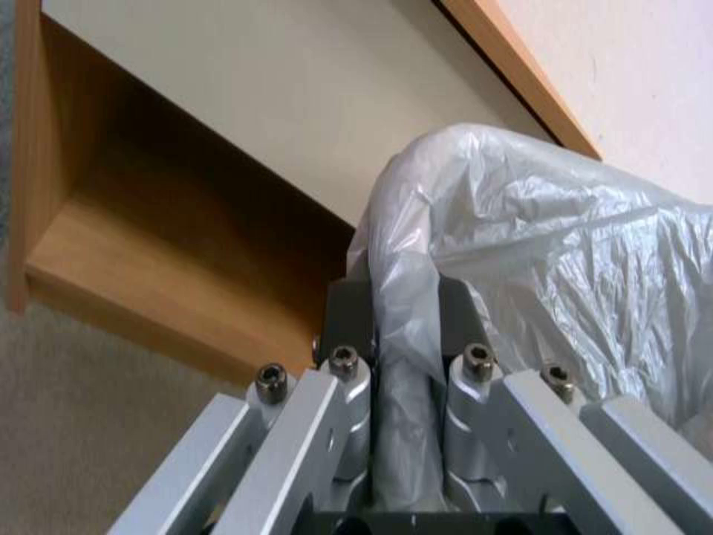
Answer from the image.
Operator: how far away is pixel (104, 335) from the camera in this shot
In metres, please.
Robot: Maybe 0.414 m.
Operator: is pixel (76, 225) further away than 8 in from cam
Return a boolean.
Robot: True
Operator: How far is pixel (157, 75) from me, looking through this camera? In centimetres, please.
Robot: Close to 25.0 cm.
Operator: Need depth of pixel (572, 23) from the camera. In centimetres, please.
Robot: Maybe 57.0 cm.
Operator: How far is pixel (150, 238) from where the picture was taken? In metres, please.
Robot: Roughly 0.437 m from the viewpoint.
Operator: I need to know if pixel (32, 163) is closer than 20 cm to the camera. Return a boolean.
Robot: False
